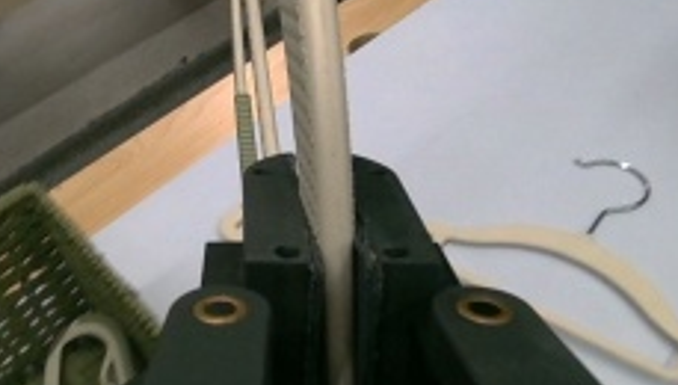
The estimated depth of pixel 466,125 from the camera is 51.9 cm.
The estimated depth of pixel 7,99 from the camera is 162.3 cm.
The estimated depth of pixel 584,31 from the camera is 59.9 cm.
